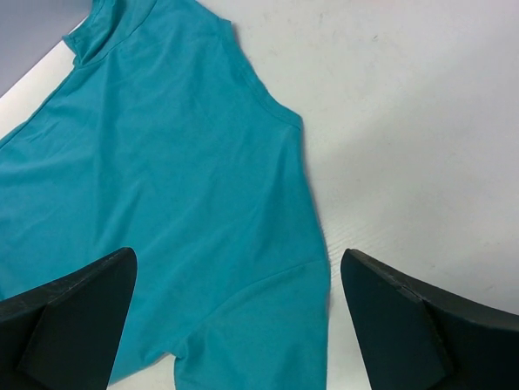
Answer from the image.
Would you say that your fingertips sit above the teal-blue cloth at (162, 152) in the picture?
no

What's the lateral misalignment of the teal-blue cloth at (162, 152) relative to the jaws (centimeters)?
left: 8.6 centimeters

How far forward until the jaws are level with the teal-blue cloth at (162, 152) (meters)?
about 0.227 meters

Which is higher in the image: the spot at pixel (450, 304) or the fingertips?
the fingertips

